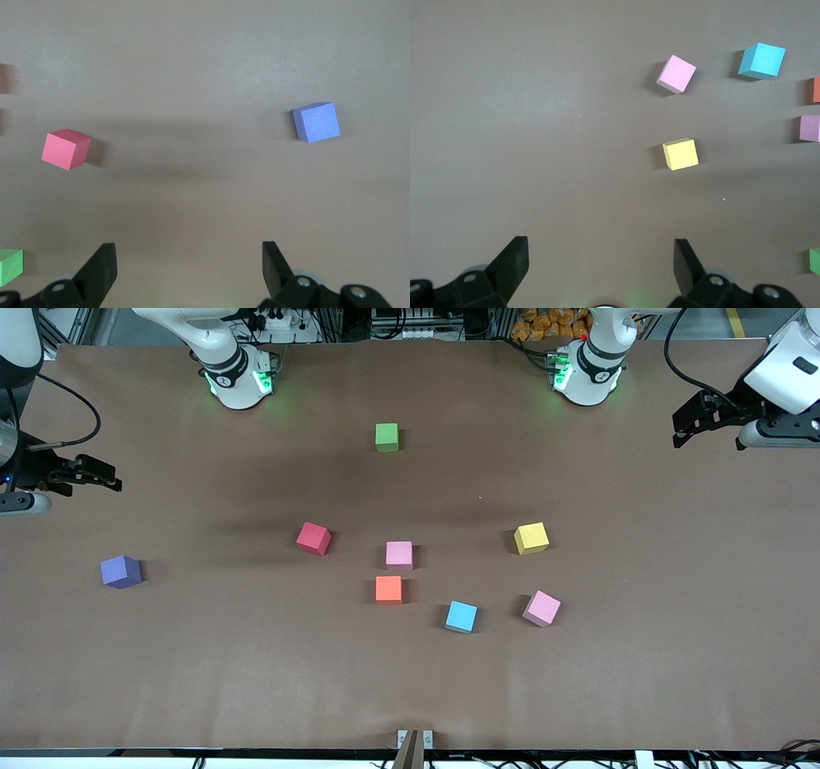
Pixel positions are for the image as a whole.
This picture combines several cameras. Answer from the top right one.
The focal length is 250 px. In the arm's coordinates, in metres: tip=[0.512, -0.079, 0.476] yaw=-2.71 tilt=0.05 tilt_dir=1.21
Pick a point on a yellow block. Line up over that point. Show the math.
Yellow block: pixel (680, 155)
Where the gripper would land: (619, 157)
Error right in the picture ≈ 0.143 m
Error up in the picture ≈ 0.012 m
Picture right, in the arm's axes = (cos(yaw), sin(yaw)) = (cos(-2.71), sin(-2.71)) = (-0.908, -0.418)
Picture up, in the arm's axes = (-sin(yaw), cos(yaw)) = (0.418, -0.908)
Move = error right × picture right + error up × picture up = 0.143 × (-0.908, -0.418) + 0.012 × (0.418, -0.908) = (-0.125, -0.071) m
Target = tip + move = (0.512, -0.079) + (-0.125, -0.071) = (0.387, -0.150) m
Distance to move = √((-0.125)² + (-0.071)²) = 0.144 m
Lined up before the move (within 0.02 m)? 0.144 ≥ 0.02, so no
